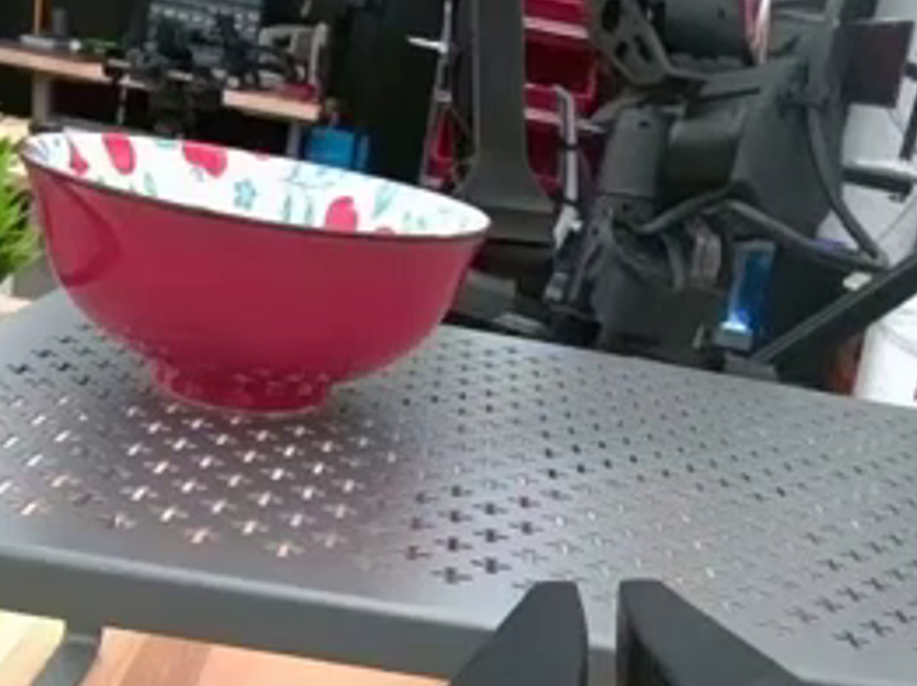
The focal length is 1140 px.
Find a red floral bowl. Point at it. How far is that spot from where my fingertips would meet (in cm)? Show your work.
Where the fingertips would meet: pixel (608, 644), depth ≈ 11.0 cm
Red floral bowl: pixel (257, 264), depth ≈ 24.2 cm
Forward = object depth − fingertip depth = 24.2 − 11.0 = 13.2 cm
Right of the fingertips ≈ -6.3 cm
Down from the fingertips ≈ -5.8 cm
Distance = √(forward² + right² + down²) = √(13.2² + (-6.3)² + (-5.8)²) = 15.7 cm
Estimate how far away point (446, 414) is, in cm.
31.1
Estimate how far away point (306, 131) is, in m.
3.55
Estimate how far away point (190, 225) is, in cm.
23.7
